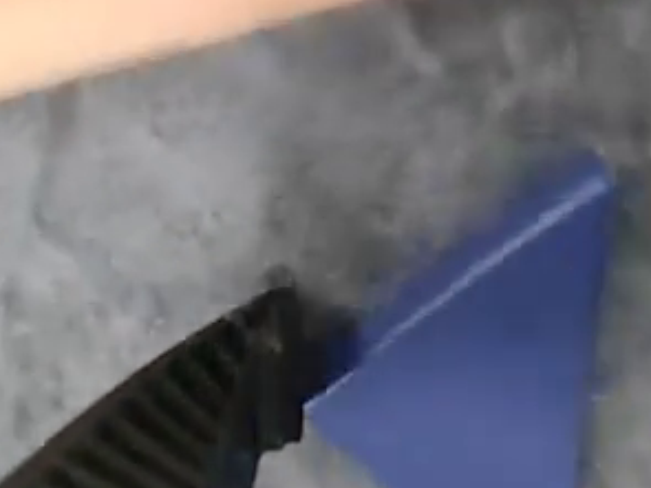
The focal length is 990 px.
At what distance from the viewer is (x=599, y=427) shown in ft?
0.418

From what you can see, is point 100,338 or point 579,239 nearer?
point 579,239

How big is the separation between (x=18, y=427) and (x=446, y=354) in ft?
0.190

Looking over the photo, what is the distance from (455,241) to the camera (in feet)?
0.378

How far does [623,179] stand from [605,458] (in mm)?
40

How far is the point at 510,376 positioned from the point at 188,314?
0.039 metres

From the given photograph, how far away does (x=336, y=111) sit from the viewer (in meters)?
0.108

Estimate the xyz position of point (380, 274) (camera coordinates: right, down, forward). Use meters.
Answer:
(0.007, 0.004, 0.118)

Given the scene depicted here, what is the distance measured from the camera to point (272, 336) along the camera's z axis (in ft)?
0.364

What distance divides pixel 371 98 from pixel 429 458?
4.4 cm

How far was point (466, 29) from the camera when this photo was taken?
0.335 feet

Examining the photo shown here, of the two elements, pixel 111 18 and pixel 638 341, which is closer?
pixel 111 18

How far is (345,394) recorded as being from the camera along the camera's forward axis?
0.116 metres

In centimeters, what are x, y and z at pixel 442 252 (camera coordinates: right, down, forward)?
(1.4, 0.1, 11.6)

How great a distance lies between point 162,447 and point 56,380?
3.4 cm

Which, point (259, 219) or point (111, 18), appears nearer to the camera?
point (111, 18)

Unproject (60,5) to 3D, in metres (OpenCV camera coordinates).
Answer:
(-0.025, -0.023, 0.095)

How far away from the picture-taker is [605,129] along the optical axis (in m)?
0.107

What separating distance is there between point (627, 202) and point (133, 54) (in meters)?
0.057

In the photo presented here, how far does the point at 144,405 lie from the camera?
0.340 ft

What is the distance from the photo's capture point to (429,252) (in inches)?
4.58
